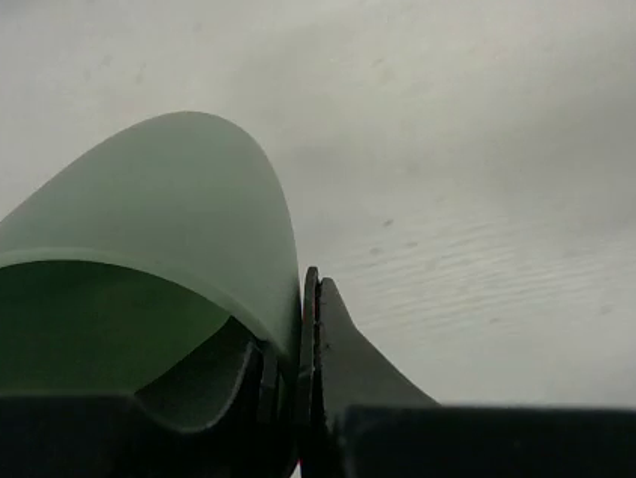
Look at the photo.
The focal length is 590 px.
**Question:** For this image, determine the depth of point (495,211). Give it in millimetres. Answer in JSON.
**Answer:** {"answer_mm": 306}

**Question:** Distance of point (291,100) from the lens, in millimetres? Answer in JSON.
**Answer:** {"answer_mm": 300}

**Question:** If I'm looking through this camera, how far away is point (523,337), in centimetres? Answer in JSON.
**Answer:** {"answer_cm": 31.3}

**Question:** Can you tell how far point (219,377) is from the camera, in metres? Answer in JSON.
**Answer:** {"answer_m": 0.091}

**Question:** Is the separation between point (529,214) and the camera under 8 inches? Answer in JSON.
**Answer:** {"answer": false}

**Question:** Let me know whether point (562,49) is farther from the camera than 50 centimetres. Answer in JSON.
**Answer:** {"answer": false}

